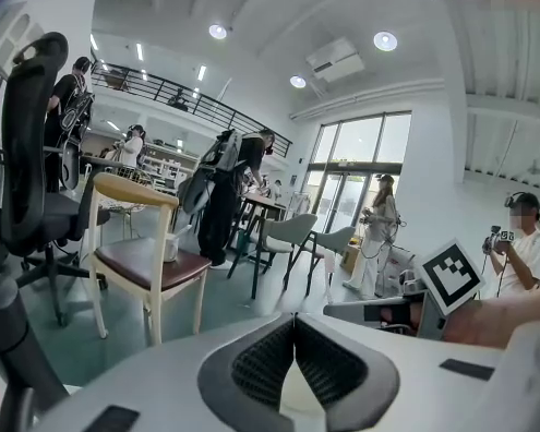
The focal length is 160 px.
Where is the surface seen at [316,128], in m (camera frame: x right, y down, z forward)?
(1.746, -3.480, 5.953)

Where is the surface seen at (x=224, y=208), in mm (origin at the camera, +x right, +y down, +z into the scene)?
(-405, -65, 1460)

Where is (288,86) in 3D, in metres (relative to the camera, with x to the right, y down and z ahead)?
(0.604, -5.300, 5.878)

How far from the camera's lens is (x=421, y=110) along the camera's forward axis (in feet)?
9.179

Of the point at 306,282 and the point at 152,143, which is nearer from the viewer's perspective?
the point at 306,282

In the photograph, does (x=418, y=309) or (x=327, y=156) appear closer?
(x=418, y=309)

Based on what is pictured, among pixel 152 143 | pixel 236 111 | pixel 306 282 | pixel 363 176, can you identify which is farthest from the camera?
pixel 236 111

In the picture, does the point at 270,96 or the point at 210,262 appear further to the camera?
the point at 270,96

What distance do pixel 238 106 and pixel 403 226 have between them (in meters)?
6.615

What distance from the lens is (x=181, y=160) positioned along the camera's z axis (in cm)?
598.4

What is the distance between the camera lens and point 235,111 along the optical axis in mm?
5656

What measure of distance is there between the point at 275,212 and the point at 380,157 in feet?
12.894

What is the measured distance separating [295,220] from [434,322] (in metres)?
1.130

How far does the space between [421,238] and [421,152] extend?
6.587 feet

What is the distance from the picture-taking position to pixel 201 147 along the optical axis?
20.343ft

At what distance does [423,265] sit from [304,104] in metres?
7.935

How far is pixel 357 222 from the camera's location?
4165 millimetres

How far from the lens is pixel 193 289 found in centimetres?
109.7

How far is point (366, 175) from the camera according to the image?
4.263 meters

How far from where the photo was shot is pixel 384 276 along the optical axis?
2.547 m

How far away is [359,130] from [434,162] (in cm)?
287.3

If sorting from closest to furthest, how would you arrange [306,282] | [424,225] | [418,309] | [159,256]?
[418,309] → [159,256] → [306,282] → [424,225]

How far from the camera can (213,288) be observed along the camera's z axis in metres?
1.186
